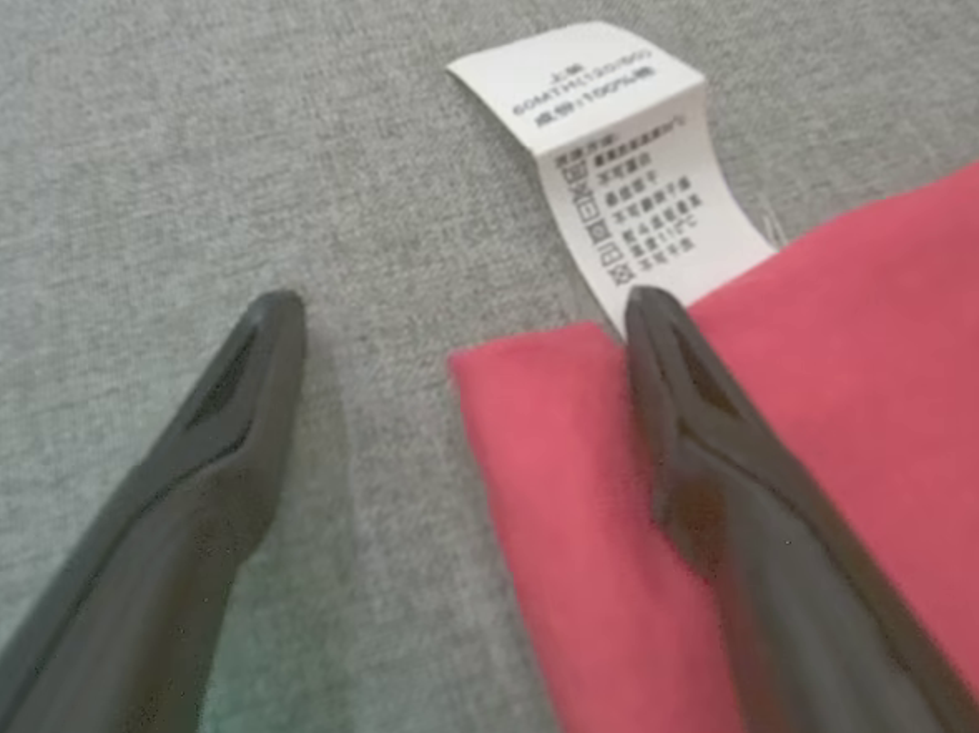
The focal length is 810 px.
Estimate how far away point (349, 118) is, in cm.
13.0
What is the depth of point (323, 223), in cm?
12.0
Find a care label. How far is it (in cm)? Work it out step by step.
Pixel: (619, 163)
Endpoints: (546, 201), (707, 98)
Span in the image = sqrt((707 - 546)^2 + (201 - 98)^2) = 191 px
Physical span: about 2.9 cm
Distance from the camera = focal length * physical span / span in the image = 810 * 2.9 / 191 = 12.3 cm
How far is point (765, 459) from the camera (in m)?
0.079
